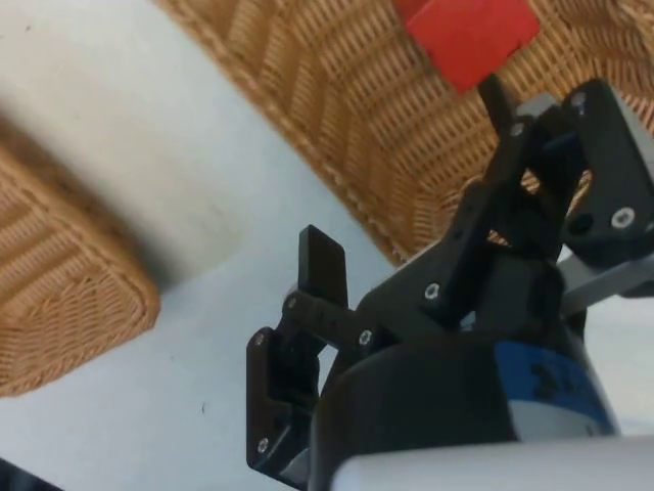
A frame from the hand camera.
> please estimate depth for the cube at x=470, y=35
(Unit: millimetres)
302 millimeters.
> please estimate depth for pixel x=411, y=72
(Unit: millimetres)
374 millimeters.
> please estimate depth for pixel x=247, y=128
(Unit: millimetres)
412 millimeters.
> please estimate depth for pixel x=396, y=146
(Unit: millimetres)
406 millimeters.
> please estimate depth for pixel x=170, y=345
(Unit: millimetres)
548 millimeters.
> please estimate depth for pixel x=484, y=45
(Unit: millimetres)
305 millimeters.
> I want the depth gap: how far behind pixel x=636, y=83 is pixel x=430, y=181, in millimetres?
74 millimeters.
